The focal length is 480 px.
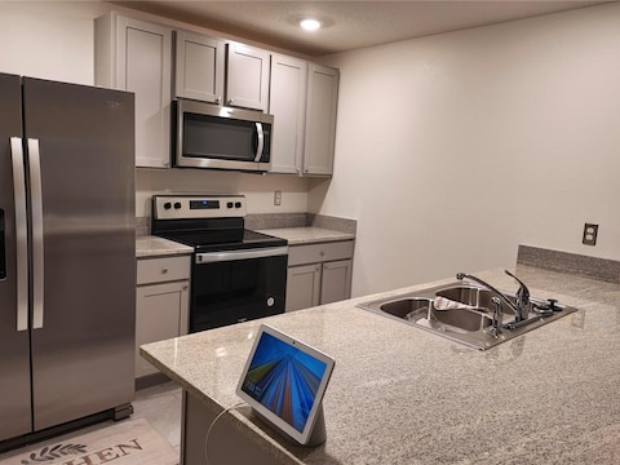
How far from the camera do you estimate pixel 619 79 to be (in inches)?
93.8

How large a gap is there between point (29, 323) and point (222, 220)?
160 cm

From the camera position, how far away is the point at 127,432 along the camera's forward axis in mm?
2442

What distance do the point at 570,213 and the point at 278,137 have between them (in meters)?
1.99

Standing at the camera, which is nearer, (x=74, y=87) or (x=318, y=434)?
(x=318, y=434)

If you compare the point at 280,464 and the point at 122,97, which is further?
the point at 122,97

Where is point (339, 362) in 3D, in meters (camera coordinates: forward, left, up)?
(1.32, -0.08, -0.36)

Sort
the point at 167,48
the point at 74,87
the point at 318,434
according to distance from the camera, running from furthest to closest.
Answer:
the point at 167,48, the point at 74,87, the point at 318,434

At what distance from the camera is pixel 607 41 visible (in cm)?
241

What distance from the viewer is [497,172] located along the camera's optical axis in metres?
2.88

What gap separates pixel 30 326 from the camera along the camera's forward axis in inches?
83.8

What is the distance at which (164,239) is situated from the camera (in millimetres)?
3069

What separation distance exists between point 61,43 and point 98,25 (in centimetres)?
24

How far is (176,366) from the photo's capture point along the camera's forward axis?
4.07 feet

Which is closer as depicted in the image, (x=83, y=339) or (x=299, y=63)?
(x=83, y=339)

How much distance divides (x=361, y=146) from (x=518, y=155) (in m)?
1.24

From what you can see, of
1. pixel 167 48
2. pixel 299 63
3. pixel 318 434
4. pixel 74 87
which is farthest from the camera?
pixel 299 63

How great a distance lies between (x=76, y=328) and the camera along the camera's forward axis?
2.28 meters

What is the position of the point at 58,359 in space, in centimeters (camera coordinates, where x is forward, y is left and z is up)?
(225, 118, -60)

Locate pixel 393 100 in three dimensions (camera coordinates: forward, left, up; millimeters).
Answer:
(3428, -599, 951)

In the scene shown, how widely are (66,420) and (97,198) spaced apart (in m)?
1.10

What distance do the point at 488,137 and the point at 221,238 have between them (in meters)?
1.82

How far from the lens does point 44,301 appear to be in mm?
2156
